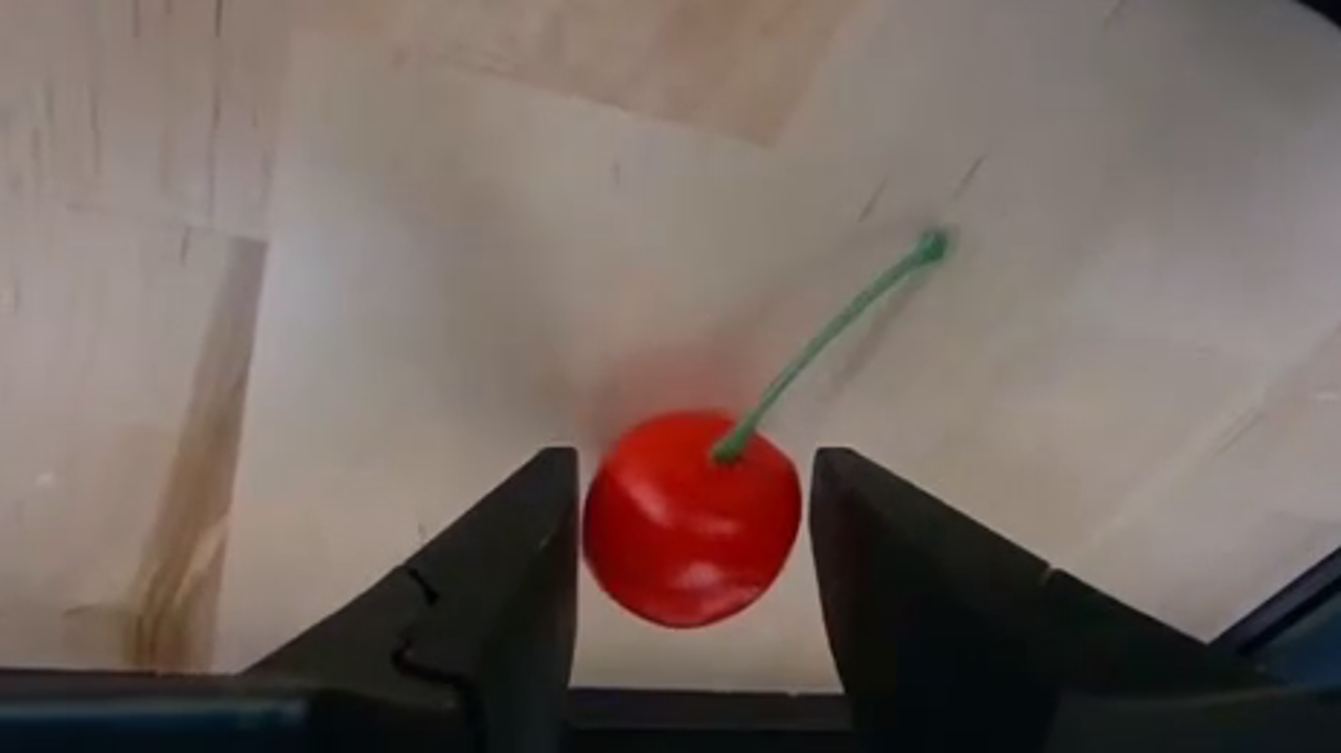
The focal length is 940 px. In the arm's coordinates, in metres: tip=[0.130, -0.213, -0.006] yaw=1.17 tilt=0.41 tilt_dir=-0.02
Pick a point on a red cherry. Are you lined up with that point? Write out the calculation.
Red cherry: pixel (693, 517)
Where the gripper would land: (712, 496)
Gap right in the image ≈ -0.004 m
Gap up in the image ≈ 0.007 m (as if seen from straight overhead; perspective puts the point's pixel below the landing spot)
Image right, in the arm's axes = (cos(yaw), sin(yaw)) = (cos(1.17), sin(1.17)) = (0.390, 0.921)
Image up, in the arm's axes = (-sin(yaw), cos(yaw)) = (-0.921, 0.390)
Move = gap right × image right + gap up × image up = -0.004 × (0.390, 0.921) + 0.007 × (-0.921, 0.390) = (-0.008, -0.001) m
Target = tip + move = (0.130, -0.213) + (-0.008, -0.001) = (0.122, -0.214) m
Distance to move = √((-0.008)² + (-0.001)²) = 0.008 m
Lined up (within 0.02 m)? 0.008 < 0.02, so yes
